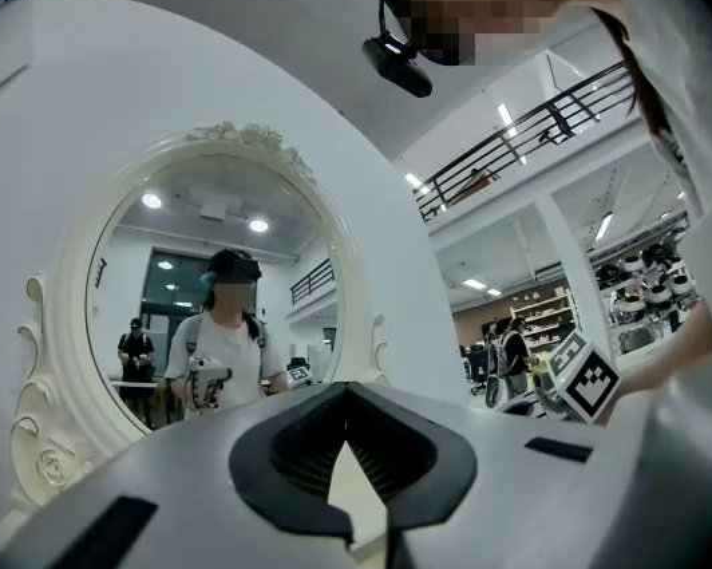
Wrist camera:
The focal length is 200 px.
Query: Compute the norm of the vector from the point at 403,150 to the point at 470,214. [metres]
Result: 2.35
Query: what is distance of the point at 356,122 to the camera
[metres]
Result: 3.25
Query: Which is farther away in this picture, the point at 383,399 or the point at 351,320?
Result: point at 351,320
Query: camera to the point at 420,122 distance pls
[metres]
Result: 3.25
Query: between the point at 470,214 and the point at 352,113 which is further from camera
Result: point at 352,113
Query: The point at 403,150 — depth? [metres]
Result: 3.79
